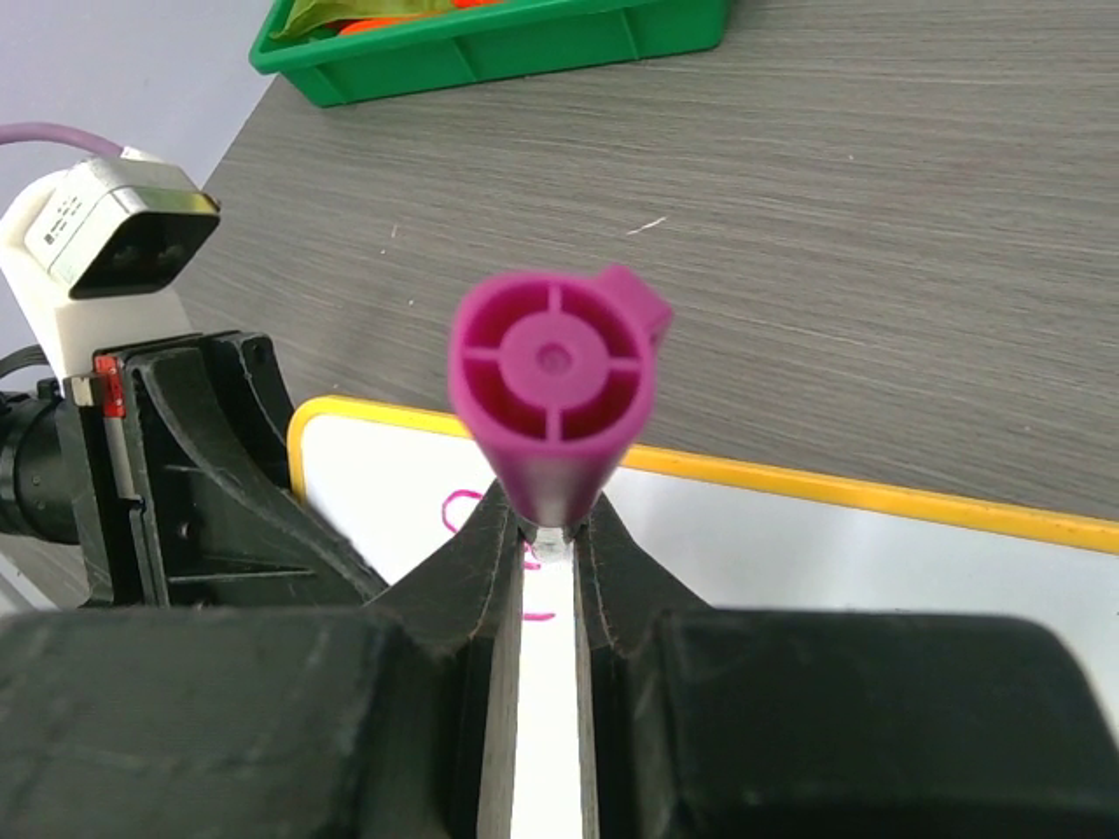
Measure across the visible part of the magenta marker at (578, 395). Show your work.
Actual size ≈ 1.7 cm
Opposite edges: (450, 369), (650, 410)
Size in the image = √((650 − 450)² + (410 − 369)²) = 204 px
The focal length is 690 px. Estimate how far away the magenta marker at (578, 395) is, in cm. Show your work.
Depth = focal length × actual size ÷ size in the image = 690 × 1.7 ÷ 204 = 5.8 cm
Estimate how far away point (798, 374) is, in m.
0.33
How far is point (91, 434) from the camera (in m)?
0.22
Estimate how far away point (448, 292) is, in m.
0.43
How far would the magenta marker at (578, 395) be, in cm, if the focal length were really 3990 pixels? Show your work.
Depth = focal length × actual size ÷ size in the image = 3990 × 1.7 ÷ 204 = 33.2 cm
